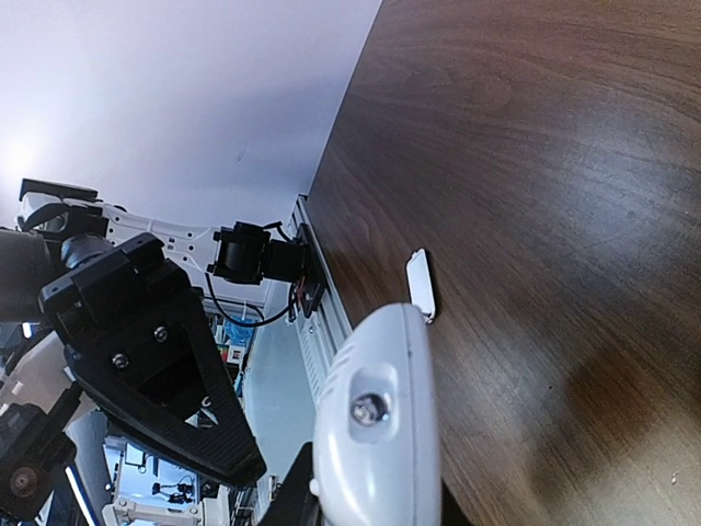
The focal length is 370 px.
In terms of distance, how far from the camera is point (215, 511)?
30.87 inches

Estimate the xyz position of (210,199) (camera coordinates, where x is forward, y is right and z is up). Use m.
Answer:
(0.697, -0.289, 0.121)

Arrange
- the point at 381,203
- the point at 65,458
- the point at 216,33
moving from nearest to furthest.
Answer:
the point at 65,458, the point at 381,203, the point at 216,33

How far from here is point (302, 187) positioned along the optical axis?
2.383 feet

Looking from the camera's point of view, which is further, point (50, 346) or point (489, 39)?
point (489, 39)

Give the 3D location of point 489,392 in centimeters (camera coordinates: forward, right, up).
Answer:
(20.6, 8.0, -8.0)

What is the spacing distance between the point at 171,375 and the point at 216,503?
3.079 ft

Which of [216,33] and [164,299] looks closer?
[164,299]

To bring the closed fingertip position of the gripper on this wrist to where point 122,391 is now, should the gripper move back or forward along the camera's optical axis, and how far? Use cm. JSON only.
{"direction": "forward", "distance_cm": 2.0}

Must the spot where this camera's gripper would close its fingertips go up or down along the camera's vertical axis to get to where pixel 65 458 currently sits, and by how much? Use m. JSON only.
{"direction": "down", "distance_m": 0.033}

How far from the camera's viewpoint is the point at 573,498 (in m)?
0.13

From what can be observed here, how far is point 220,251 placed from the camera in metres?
0.50

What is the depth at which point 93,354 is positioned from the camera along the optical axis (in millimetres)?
117

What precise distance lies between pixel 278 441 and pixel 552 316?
0.53 meters

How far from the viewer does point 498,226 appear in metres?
0.23

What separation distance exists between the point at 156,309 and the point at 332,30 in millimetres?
617

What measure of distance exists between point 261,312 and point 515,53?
739 mm

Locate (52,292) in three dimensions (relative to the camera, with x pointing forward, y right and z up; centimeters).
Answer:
(11.7, -12.5, -1.3)

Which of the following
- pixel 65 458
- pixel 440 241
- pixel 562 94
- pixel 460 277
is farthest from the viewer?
pixel 440 241

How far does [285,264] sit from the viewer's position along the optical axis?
56.1cm

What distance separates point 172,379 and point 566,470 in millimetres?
194

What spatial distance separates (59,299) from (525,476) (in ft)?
0.79

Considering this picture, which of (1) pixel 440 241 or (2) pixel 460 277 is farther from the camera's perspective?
(1) pixel 440 241

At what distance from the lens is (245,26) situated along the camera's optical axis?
1.798 ft

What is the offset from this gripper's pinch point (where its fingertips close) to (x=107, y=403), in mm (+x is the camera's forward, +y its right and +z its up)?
(19, -95, 1)

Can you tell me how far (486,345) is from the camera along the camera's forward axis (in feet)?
0.71

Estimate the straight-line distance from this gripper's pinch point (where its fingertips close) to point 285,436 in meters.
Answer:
0.51
